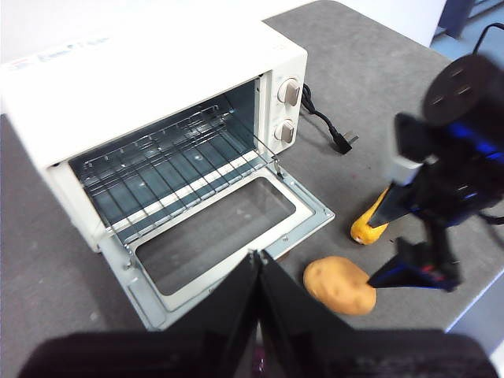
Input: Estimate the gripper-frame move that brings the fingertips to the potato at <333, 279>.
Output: right: 0.091 metres; down: 0.185 metres; forward: 0.267 metres
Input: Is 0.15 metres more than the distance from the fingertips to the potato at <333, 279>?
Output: no
